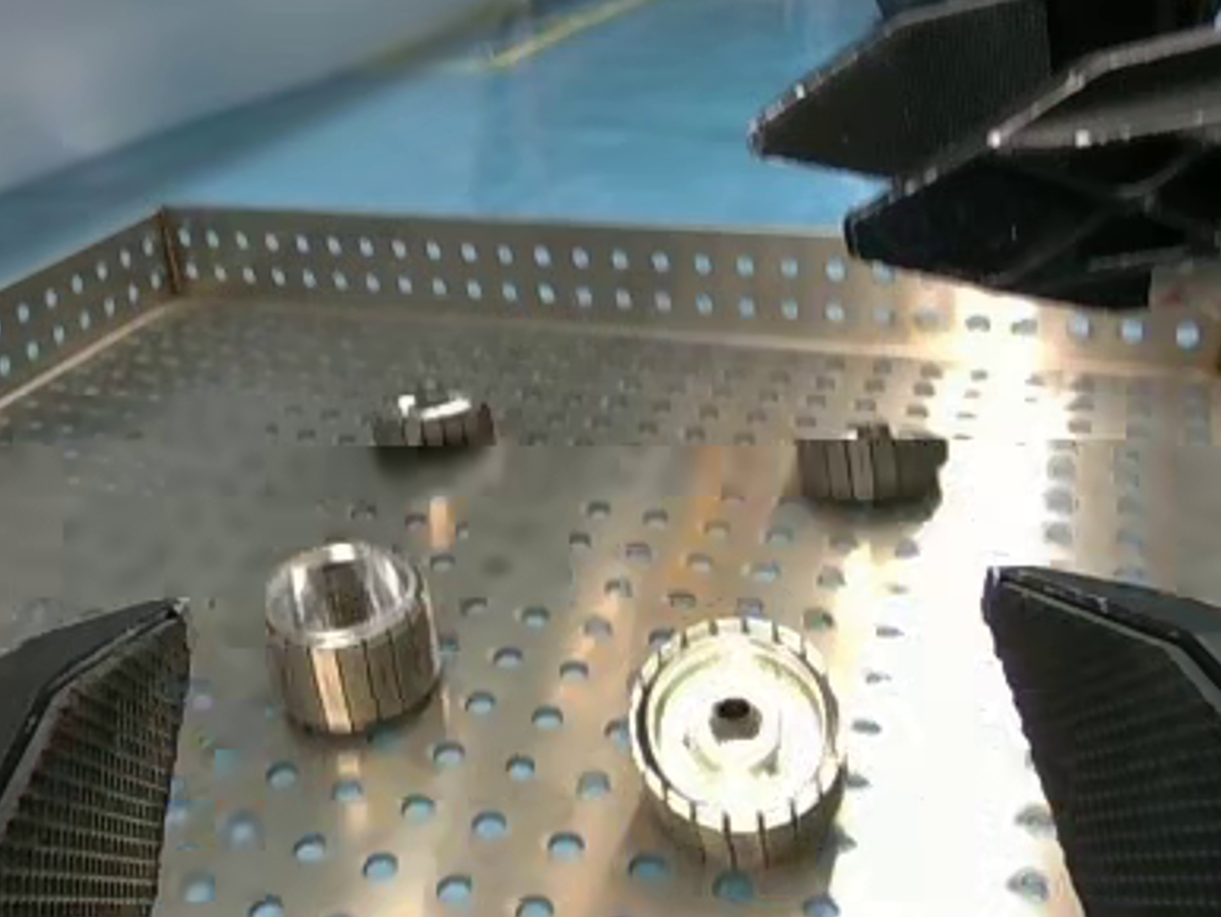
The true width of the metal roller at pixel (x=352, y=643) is 3.4 cm.
